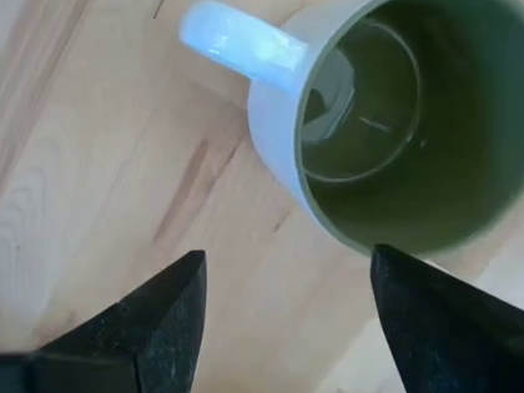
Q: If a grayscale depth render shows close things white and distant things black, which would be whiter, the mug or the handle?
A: The handle.
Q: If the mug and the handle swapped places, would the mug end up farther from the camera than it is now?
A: No.
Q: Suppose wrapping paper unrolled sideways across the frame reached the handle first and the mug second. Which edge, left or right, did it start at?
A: Left.
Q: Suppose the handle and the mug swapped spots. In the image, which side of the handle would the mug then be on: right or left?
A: Left.
